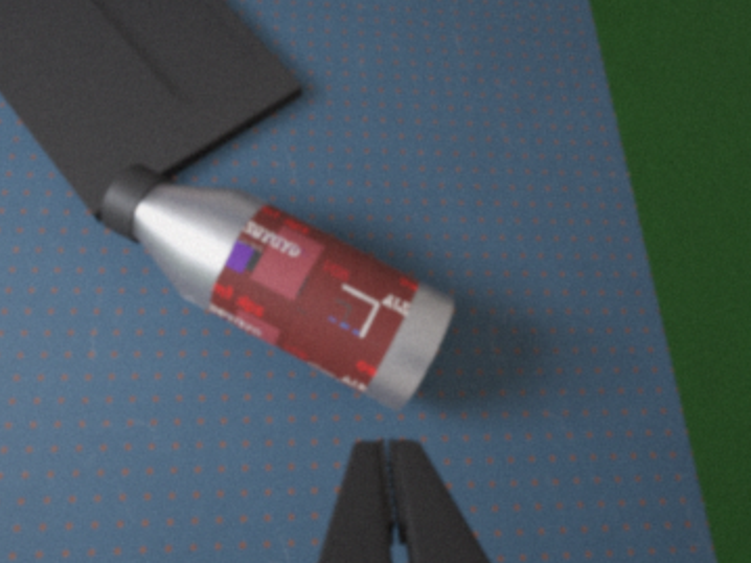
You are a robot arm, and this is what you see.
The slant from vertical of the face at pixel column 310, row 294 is 74 degrees.
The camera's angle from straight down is 20 degrees.
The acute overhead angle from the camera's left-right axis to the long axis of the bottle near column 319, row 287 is 26 degrees.
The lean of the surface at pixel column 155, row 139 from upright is 90 degrees.
